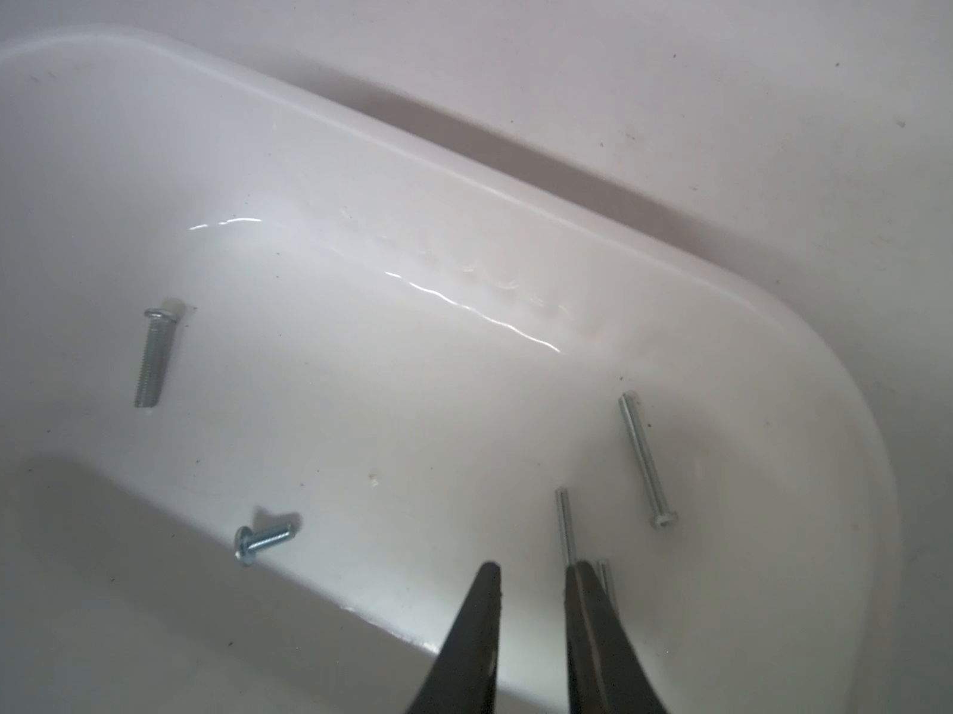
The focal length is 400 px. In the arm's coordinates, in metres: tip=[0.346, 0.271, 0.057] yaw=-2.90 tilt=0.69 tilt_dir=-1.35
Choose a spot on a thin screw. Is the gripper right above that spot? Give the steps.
Thin screw: pixel (666, 516)
Spot straight below the gripper: (528, 541)
Gap right in the picture ~ 0.048 m
Gap up in the picture ~ 0.009 m
Picture right, in the arm's axes = (cos(yaw), sin(yaw)) = (cos(-2.90), sin(-2.90)) = (-0.971, -0.239)
Picture up, in the arm's axes = (-sin(yaw), cos(yaw)) = (0.239, -0.971)
Move = gap right * picture right + gap up * picture up = 0.048 * (-0.971, -0.239) + 0.009 * (0.239, -0.971) = (-0.044, -0.020) m
Target = tip + move = (0.346, 0.271) + (-0.044, -0.020) = (0.302, 0.251) m
Distance to move = sqrt((-0.044)**2 + (-0.020)**2) = 0.048 m
Lined up (within 0.02 m)? 0.048 >= 0.02, so no
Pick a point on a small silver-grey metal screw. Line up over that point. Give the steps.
Small silver-grey metal screw: pixel (249, 541)
Spot straight below the gripper: (528, 541)
Gap right in the picture ~ -0.095 m
Gap up in the picture ~ -0.001 m
Picture right, in the arm's axes = (cos(yaw), sin(yaw)) = (cos(-2.90), sin(-2.90)) = (-0.971, -0.239)
Picture up, in the arm's axes = (-sin(yaw), cos(yaw)) = (0.239, -0.971)
Move = gap right * picture right + gap up * picture up = -0.095 * (-0.971, -0.239) + (-0.001) * (0.239, -0.971) = (0.092, 0.024) m
Target = tip + move = (0.346, 0.271) + (0.092, 0.024) = (0.438, 0.295) m
Distance to move = sqrt(0.092**2 + 0.024**2) = 0.095 m
Lined up already (within 0.02 m)? 0.095 >= 0.02, so no
